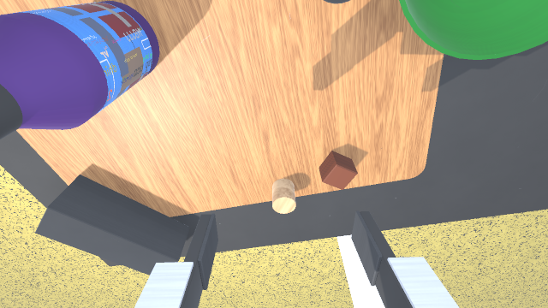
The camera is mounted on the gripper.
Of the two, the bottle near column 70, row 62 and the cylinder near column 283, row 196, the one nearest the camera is the bottle.
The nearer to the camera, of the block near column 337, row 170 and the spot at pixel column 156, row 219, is the block near column 337, row 170.
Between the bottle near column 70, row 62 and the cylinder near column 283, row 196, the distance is 20cm.
